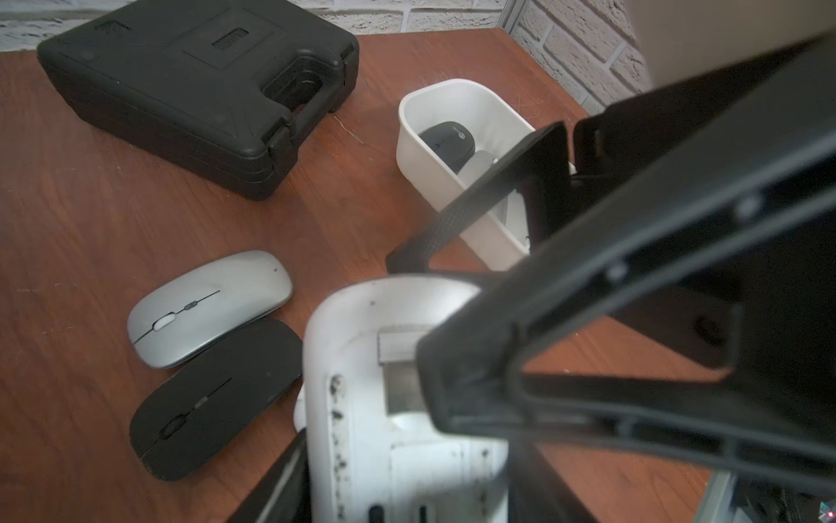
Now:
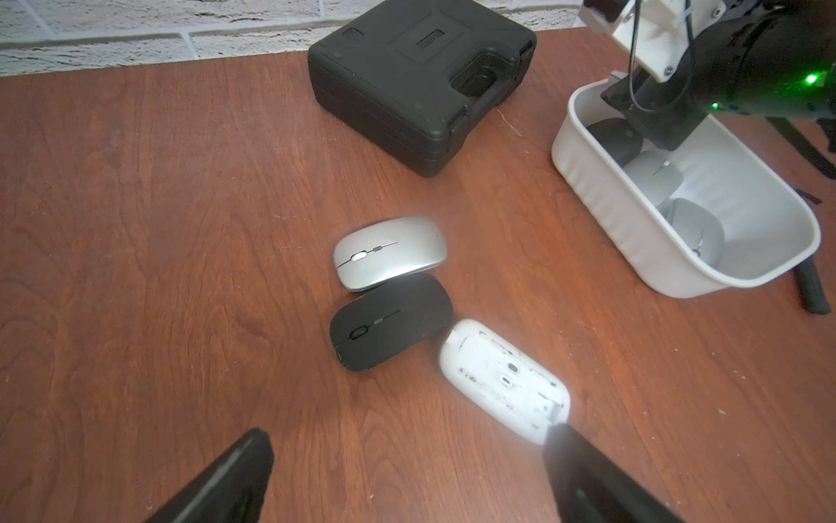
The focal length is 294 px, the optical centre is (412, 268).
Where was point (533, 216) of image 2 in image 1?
[385, 225]
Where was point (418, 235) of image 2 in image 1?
[249, 274]
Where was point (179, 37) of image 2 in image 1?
out of view
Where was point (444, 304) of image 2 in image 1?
[294, 350]
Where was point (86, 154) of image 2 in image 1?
out of view
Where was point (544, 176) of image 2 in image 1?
[392, 182]
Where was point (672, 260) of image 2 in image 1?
[506, 248]
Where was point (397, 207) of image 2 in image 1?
[222, 243]
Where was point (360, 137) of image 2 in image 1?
[159, 161]
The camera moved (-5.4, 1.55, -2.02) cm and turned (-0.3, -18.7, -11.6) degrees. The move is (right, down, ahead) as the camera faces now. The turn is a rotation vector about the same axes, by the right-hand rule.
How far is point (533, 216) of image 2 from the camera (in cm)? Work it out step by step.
In image 1: (385, 225)
Lens distortion: small
With the camera's turn undone = (385, 225) rotated by (0.3, 18.7, 11.6) degrees = (491, 227)
Parallax in x = 491 - 533 = -42 px
Pixels from centre = 491 - 412 = 79 px
Depth = (focal length · move right - pixels from centre · move ahead) / parallax = (294 · (-5.4) - 79 · (-2.02)) / (-42) = (-1587.6 - (-159.58)) / (-42) = -1428.02 / (-42) = 34.0 cm
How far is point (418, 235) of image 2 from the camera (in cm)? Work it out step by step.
In image 1: (249, 274)
Lens distortion: small
With the camera's turn undone = (249, 274) rotated by (0.3, 18.7, 11.6) degrees = (360, 252)
Parallax in x = 360 - 418 = -58 px
Pixels from centre = 360 - 412 = -52 px
Depth = (focal length · move right - pixels from centre · move ahead) / parallax = (294 · (-5.4) - (-52) · (-2.02)) / (-58) = (-1587.6 - 105.04) / (-58) = -1692.64 / (-58) = 29.2 cm
